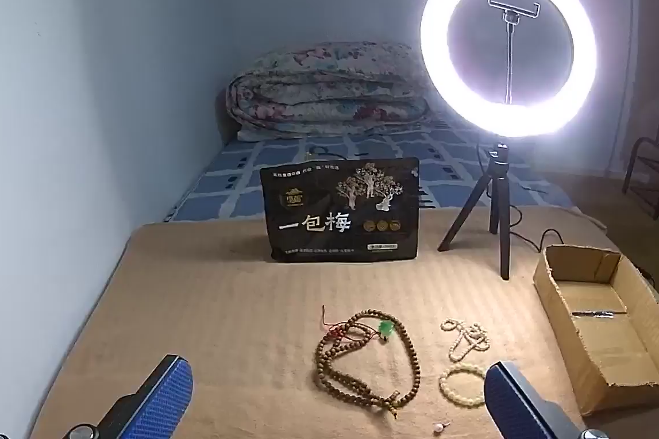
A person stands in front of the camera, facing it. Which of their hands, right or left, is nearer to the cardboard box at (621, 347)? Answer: left
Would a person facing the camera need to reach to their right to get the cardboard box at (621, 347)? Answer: no
